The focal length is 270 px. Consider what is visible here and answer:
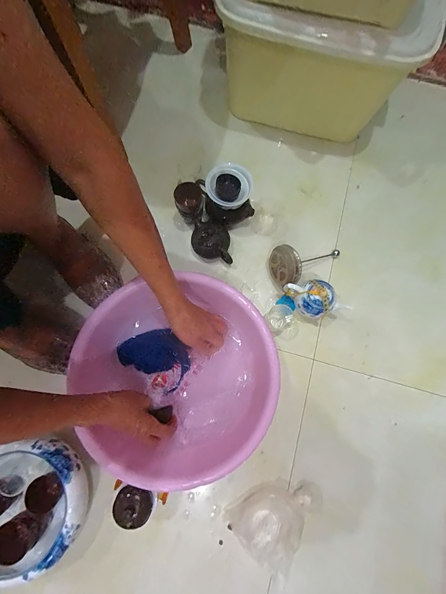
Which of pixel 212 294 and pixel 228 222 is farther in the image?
pixel 228 222

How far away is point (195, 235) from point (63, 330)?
1.064 feet

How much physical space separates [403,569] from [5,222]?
0.948 m

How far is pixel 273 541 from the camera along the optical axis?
0.454 meters

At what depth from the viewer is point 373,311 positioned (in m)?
0.566

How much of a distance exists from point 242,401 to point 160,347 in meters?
0.188

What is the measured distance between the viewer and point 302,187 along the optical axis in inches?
24.49

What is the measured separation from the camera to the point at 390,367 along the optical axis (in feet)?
1.791

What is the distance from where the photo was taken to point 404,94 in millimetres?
715

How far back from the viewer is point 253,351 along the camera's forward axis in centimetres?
50.8

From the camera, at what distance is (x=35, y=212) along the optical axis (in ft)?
1.645

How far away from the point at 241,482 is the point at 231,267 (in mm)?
418

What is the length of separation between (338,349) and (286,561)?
0.377 m

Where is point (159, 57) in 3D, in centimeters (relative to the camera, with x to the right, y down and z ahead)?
(-16.0, -60.2, 66.8)

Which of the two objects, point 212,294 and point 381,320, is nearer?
point 212,294

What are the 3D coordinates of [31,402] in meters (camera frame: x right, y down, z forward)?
(-0.252, 0.138, 0.351)

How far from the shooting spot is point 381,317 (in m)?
0.562

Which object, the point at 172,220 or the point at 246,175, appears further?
the point at 172,220

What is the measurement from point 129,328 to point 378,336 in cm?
50.7

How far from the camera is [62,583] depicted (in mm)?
457

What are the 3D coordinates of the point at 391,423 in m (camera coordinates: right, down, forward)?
(0.329, 0.248, 0.521)
